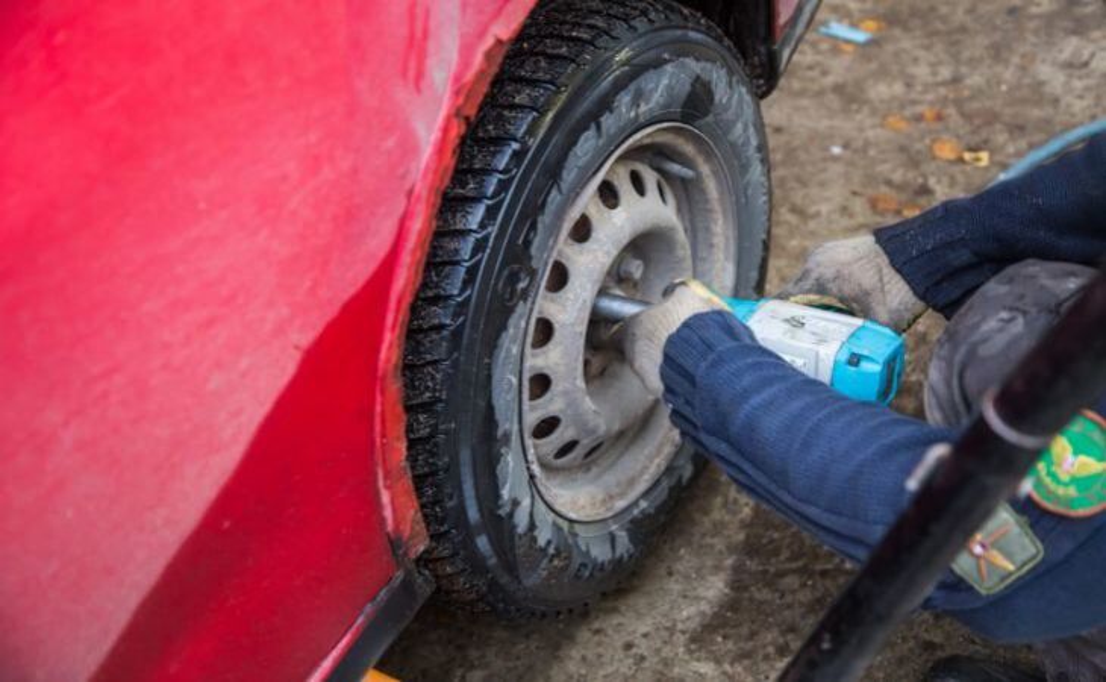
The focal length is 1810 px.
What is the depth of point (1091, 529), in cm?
146.1
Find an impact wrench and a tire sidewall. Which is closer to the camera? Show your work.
Impact wrench: pixel (805, 340), depth ≈ 176.5 cm
Tire sidewall: pixel (520, 272), depth ≈ 160.2 cm
Depths: 160.2 < 176.5
Closer to the camera: tire sidewall
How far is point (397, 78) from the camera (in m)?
1.426
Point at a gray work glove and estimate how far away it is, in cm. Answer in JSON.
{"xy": [856, 282], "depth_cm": 187.4}
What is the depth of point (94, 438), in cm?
131.6
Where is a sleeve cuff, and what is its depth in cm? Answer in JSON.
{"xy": [935, 258], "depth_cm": 181.2}
